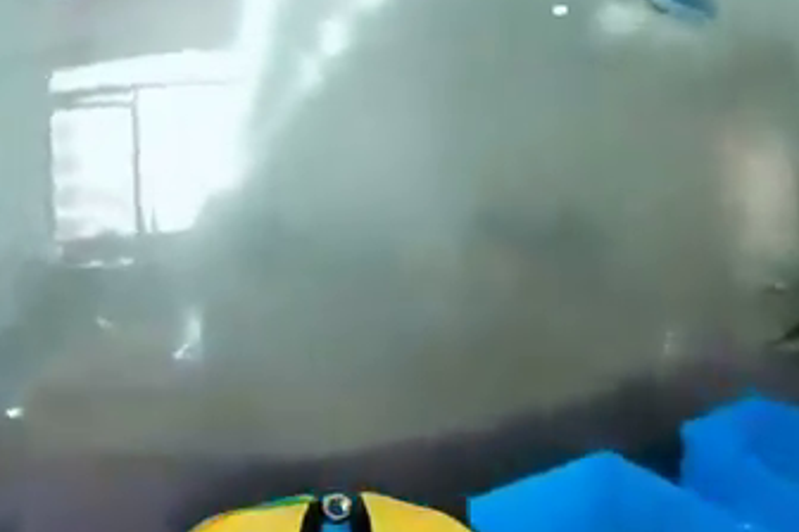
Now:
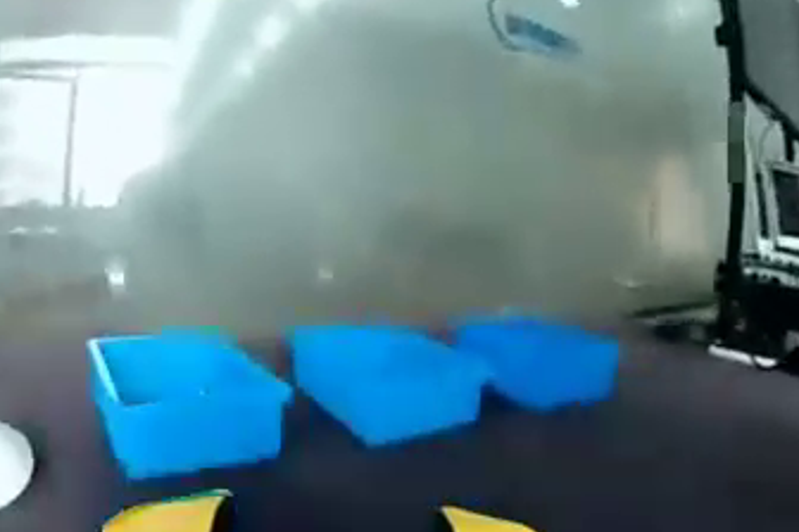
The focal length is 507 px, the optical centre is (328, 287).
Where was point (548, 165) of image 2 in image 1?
[714, 155]
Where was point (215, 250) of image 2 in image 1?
[320, 328]
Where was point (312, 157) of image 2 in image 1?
[446, 176]
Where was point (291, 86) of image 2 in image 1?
[402, 75]
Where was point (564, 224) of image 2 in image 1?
[734, 228]
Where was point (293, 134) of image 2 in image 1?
[415, 144]
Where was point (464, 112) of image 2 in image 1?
[623, 95]
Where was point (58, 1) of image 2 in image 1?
out of view
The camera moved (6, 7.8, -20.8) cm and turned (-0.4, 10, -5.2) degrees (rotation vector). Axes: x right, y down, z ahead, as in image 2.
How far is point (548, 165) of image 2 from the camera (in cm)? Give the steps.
Same point in image 1: (714, 155)
Lens distortion: too large to triangulate
Depth ≈ 84.1 cm
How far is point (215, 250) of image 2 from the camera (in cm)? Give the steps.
Same point in image 1: (320, 328)
Lens distortion: small
Corrected for the turn = (320, 328) rotated by (0.4, -10, 5.2) degrees = (227, 320)
Disparity in y = 320 − 250 = 70 px
Pixels from centre = 320 − 287 = 33 px
Depth = (focal length × move down − pixels from centre × move ahead) / disparity = (507 × 7.8 − 33 × (-20.8)) / 70 = (3954.6 − (-686.4)) / 70 = 4641 / 70 = 66.3 cm
